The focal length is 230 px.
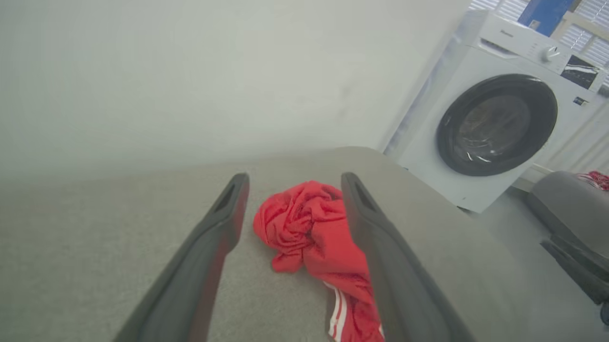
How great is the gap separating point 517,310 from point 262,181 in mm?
479

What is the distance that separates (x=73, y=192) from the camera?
0.306m

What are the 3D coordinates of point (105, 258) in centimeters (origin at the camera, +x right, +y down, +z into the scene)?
(-20.8, 10.2, 24.2)

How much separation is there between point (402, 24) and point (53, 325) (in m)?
0.969

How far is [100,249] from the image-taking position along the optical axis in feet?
0.818

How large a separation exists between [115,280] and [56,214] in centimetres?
13.0

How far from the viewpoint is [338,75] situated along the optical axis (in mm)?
708

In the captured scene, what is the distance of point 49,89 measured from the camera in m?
0.368

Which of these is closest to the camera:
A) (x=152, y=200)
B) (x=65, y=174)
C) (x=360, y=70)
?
(x=152, y=200)

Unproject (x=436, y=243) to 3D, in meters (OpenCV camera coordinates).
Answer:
(0.241, 0.144, 0.411)

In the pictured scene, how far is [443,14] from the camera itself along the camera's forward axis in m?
0.802

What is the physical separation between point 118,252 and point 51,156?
0.333m

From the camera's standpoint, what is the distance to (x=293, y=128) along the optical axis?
2.380 feet

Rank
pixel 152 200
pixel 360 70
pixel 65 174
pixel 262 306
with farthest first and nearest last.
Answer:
pixel 360 70, pixel 65 174, pixel 152 200, pixel 262 306

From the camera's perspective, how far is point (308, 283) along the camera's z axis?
28.1cm

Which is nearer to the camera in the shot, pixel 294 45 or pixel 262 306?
pixel 262 306

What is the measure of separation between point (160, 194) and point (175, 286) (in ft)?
1.082

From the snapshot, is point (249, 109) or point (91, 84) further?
point (249, 109)

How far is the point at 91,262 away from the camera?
9.26 inches

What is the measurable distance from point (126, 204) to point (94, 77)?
254 millimetres

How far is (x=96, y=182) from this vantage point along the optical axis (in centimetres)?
33.0

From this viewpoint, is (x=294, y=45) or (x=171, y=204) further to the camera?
(x=294, y=45)

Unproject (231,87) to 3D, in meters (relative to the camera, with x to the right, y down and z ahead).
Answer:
(-0.161, -0.175, 0.541)
